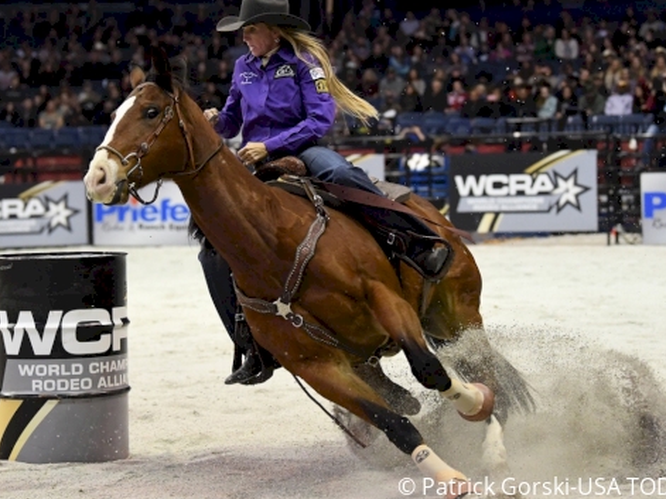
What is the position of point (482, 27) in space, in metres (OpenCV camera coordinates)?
(3.31, -4.91, 27.11)

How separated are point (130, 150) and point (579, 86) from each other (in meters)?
18.1

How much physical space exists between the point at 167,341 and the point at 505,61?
56.4ft

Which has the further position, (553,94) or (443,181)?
(553,94)

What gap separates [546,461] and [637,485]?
594mm

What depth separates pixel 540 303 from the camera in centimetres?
1136

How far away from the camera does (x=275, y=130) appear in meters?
5.64

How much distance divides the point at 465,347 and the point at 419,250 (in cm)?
73

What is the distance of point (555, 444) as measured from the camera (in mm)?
5934

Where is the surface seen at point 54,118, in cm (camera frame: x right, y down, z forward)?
(-554, -262, 2419)

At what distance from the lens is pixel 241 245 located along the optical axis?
5.13 meters

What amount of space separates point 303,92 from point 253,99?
23 cm

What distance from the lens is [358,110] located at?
580 centimetres

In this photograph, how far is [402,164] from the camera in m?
18.8

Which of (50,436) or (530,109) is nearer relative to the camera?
(50,436)

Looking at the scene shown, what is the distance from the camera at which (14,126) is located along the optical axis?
82.7 feet

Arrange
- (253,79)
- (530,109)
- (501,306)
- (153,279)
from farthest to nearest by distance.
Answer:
(530,109)
(153,279)
(501,306)
(253,79)

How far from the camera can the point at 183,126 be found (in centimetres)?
494

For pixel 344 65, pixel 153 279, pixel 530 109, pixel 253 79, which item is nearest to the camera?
pixel 253 79

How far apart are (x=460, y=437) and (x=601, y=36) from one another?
66.9 feet

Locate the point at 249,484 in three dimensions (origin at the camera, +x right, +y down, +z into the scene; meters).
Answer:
(-0.38, 1.06, 5.54)

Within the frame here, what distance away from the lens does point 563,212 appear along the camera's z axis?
17.4 m

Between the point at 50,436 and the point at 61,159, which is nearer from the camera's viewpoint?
the point at 50,436
